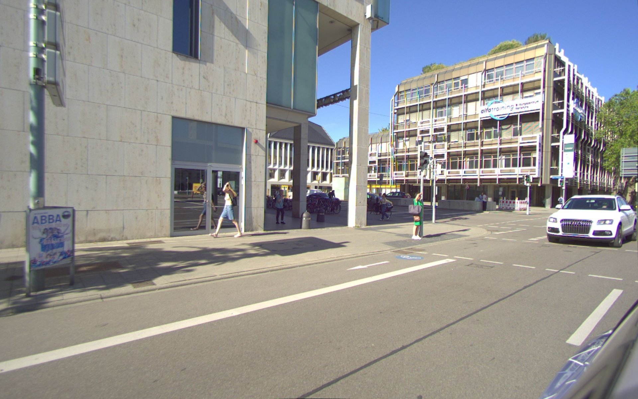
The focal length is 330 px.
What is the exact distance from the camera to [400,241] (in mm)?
11129

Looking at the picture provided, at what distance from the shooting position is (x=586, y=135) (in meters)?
47.4

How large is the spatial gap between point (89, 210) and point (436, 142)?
51.1m

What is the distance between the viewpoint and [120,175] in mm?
9117

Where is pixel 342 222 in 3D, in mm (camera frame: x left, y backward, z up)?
(-1389, -16812, -1330)

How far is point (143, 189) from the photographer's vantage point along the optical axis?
948 cm

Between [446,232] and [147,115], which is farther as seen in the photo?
[446,232]

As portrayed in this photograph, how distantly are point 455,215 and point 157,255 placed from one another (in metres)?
21.6

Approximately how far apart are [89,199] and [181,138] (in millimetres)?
2978

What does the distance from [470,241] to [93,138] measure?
11906 mm

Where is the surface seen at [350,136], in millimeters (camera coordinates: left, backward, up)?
(-1665, -15593, 2699)

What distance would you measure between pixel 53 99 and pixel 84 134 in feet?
3.20

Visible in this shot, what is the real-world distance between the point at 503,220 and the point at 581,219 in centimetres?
1039

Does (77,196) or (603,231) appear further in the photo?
(603,231)

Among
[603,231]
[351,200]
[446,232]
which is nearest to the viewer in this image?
[603,231]

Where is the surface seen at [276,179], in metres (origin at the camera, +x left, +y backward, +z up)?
(8.82, -76.75, 3.69)

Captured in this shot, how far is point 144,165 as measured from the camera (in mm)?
9490

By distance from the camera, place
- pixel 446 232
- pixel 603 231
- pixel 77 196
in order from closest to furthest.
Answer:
pixel 77 196 → pixel 603 231 → pixel 446 232

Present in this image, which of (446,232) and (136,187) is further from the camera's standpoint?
(446,232)

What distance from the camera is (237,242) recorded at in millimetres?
9428

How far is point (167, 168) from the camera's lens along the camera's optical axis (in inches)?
391

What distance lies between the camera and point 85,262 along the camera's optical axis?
6.75m

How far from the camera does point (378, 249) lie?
31.6ft
